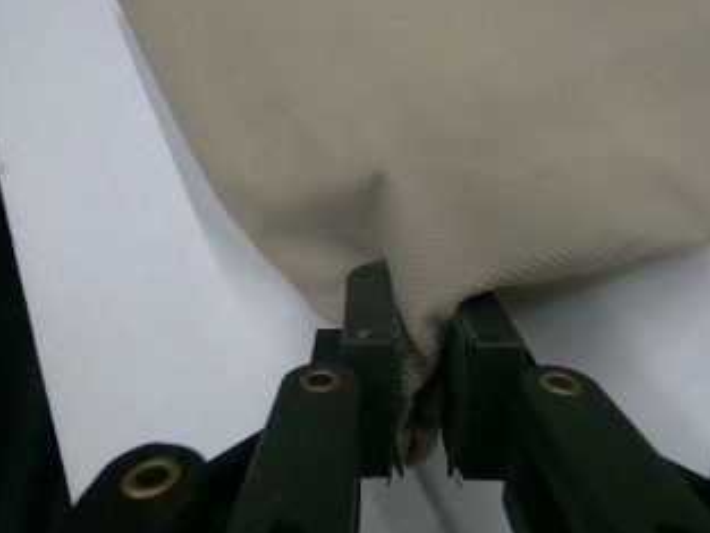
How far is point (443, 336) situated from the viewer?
0.084 metres

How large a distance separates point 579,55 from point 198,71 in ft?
0.310

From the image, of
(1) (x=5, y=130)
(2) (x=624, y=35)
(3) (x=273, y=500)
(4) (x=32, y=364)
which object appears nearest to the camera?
(3) (x=273, y=500)

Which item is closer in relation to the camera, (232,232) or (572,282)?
(572,282)

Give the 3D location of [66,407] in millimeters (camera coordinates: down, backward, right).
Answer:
(32, -114, -66)

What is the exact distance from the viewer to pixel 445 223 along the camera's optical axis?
0.091m

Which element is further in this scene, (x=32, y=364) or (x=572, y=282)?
(x=32, y=364)

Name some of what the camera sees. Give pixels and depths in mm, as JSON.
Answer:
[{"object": "cloth", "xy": [495, 119], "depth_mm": 111}, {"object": "bench", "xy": [112, 291], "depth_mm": 126}]

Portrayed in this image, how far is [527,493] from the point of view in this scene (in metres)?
0.066

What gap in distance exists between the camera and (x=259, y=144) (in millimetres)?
106

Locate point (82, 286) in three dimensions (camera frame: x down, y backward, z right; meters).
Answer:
(0.005, -0.127, -0.070)

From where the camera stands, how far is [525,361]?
0.236 feet

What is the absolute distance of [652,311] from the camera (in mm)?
112

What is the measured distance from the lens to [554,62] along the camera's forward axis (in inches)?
4.65

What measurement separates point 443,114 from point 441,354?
0.058 meters

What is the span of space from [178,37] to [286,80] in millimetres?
37

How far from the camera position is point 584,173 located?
98 millimetres

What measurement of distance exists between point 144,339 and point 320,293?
52mm
